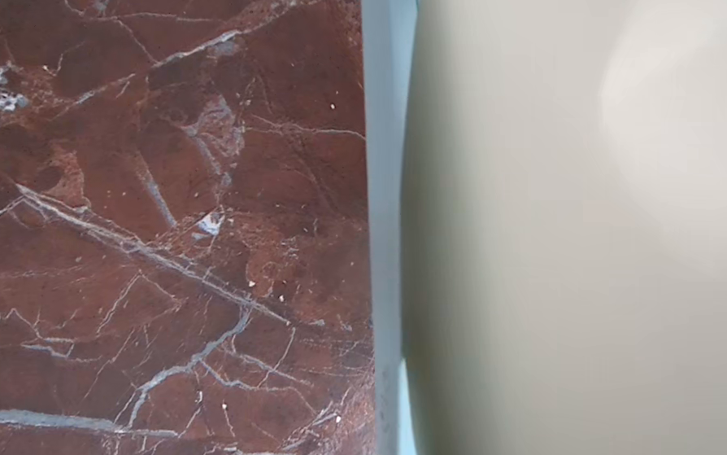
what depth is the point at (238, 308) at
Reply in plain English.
Measured from the camera, the point at (238, 308) is 27 centimeters away.
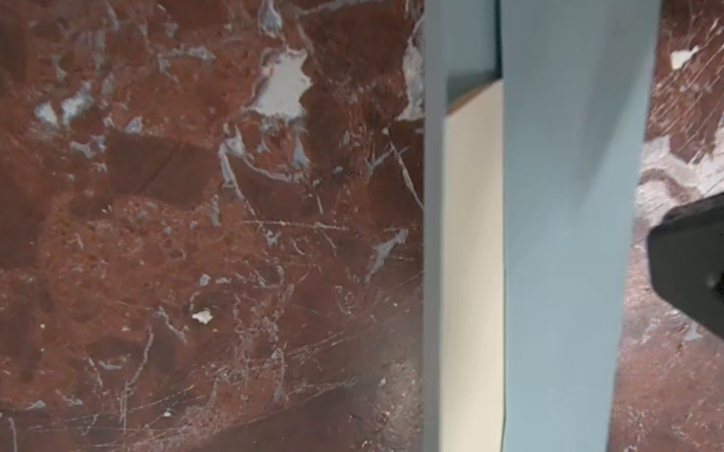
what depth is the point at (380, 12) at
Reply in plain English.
Measured from the camera, the point at (380, 12) is 17 centimeters away.
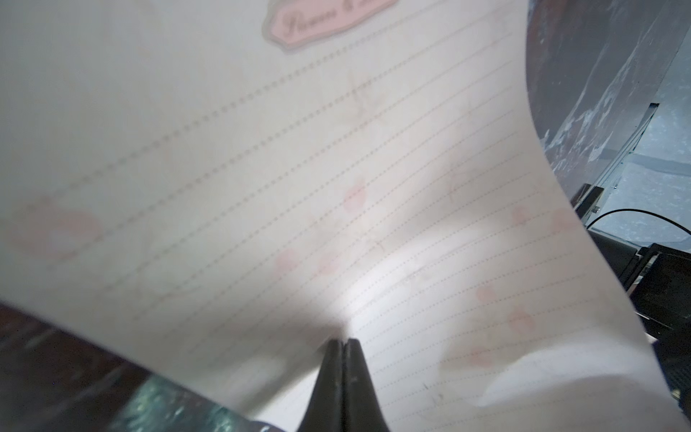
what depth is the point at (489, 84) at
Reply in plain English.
Measured from the camera, the point at (489, 84) is 8 centimeters away.
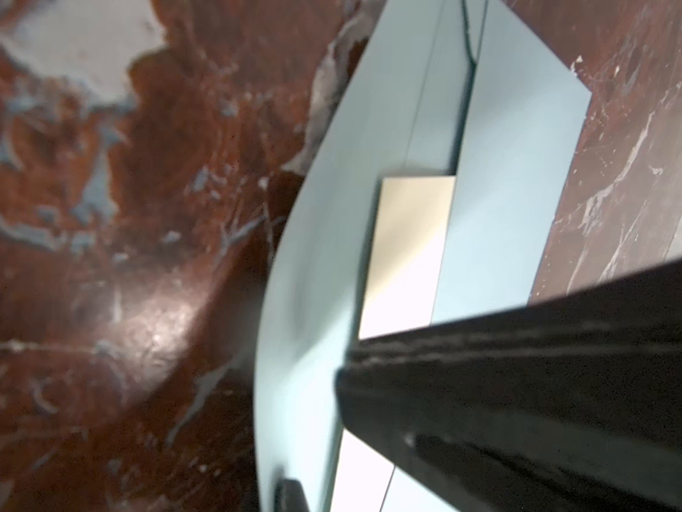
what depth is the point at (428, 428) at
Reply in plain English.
Measured from the camera, the point at (428, 428) is 7 centimeters away.
